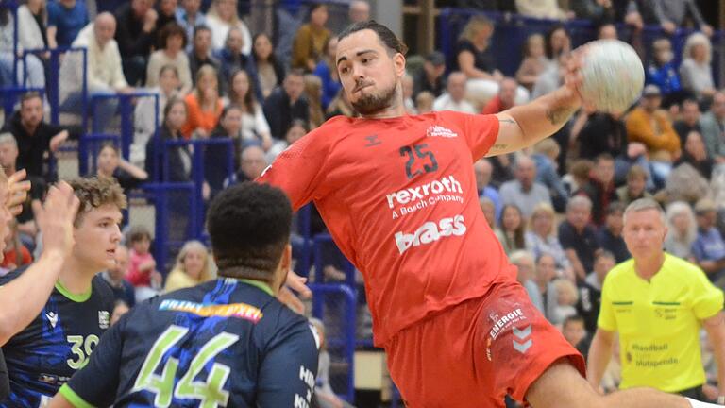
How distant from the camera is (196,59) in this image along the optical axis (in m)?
14.6

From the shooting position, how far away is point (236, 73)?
14383 millimetres

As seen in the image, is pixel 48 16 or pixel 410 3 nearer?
pixel 48 16

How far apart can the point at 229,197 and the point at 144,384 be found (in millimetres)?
646

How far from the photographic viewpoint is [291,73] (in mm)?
14859

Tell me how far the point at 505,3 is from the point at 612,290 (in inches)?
415

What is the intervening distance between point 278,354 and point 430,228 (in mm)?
2023

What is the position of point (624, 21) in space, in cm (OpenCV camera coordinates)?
(410, -286, 2055)

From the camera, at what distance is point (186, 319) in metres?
4.20

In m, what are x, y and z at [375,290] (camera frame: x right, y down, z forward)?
(0.06, 0.41, 6.18)

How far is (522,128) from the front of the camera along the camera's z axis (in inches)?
265

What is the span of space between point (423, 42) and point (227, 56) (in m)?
5.53

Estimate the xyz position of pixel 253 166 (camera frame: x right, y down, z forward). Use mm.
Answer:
(-1102, -377, 13281)

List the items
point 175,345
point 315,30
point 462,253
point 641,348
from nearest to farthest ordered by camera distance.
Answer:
point 175,345, point 462,253, point 641,348, point 315,30

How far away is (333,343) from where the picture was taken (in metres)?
13.0

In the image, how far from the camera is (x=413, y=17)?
65.6ft

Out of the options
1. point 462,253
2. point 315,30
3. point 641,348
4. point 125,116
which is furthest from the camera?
point 315,30

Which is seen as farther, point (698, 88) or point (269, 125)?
point (698, 88)

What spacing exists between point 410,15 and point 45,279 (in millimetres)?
15913

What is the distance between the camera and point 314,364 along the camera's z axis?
4.19 m

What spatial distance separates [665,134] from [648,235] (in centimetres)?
947

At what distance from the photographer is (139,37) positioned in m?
14.4
